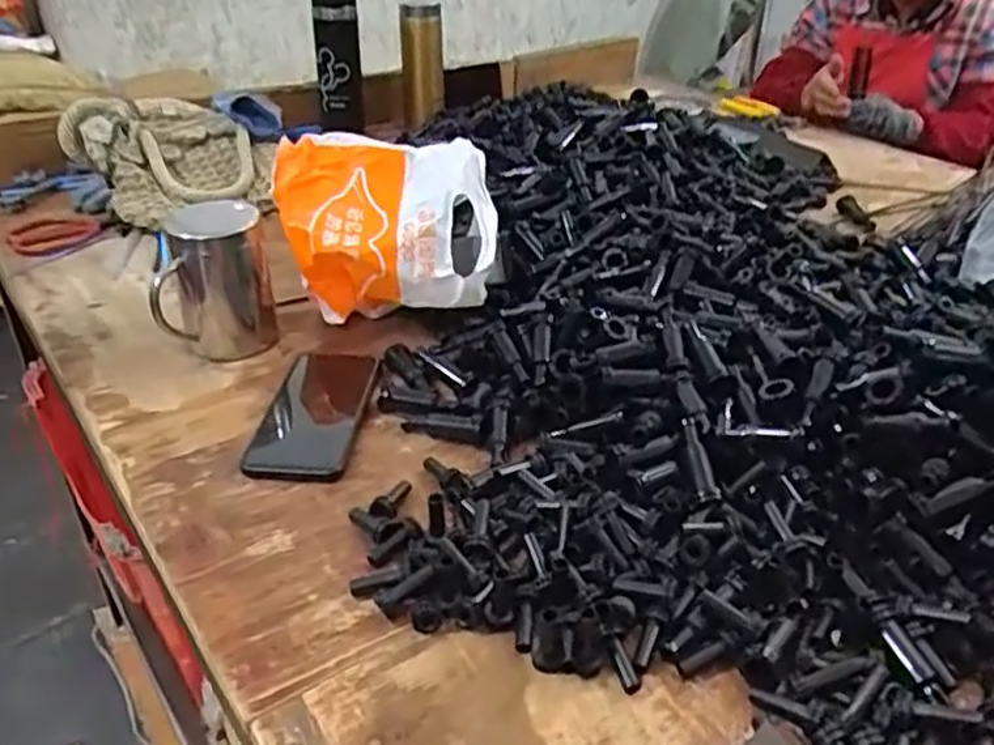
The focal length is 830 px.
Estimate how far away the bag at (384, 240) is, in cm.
76.0
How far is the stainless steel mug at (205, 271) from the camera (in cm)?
73.7
